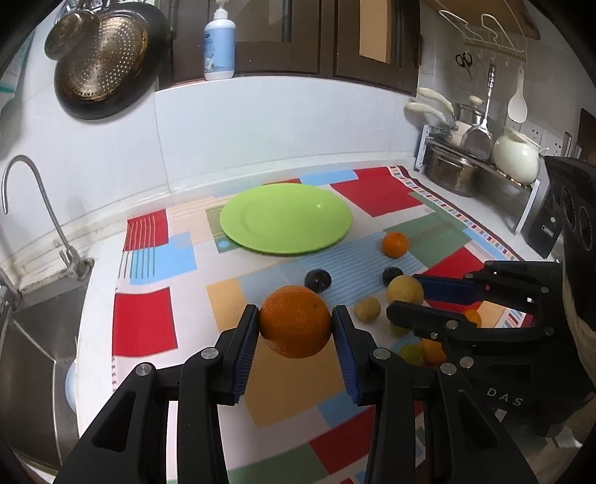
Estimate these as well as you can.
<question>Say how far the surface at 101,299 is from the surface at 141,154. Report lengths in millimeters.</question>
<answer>Roughly 261 millimeters.</answer>
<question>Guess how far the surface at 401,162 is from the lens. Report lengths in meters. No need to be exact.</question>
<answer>Roughly 0.61 meters.</answer>
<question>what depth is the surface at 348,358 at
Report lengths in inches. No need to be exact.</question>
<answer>Roughly 3 inches.</answer>
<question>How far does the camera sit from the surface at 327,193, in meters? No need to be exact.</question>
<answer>Roughly 0.43 meters.</answer>
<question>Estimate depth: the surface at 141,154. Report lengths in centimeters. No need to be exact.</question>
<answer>Roughly 32 centimeters.</answer>
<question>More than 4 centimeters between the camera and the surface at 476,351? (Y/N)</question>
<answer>Y.</answer>
